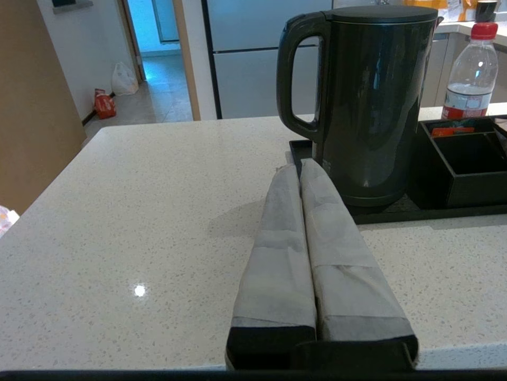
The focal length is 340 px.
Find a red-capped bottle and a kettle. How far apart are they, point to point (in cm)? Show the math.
Red-capped bottle: pixel (476, 64), depth: about 50.1 cm
Kettle: pixel (375, 37), depth: about 37.6 cm
Offset in the image plane: about 18.9 cm
Depth offset = 50.1 - 37.6 = 12.5 cm
Distance = sqrt(offset in the image plane^2 + depth offset^2) = sqrt(18.9^2 + 12.5^2) = 22.7 cm
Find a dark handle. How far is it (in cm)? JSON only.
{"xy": [307, 25], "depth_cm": 39.9}
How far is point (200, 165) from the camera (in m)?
0.620
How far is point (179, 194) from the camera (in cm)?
54.3
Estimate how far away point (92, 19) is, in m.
3.518
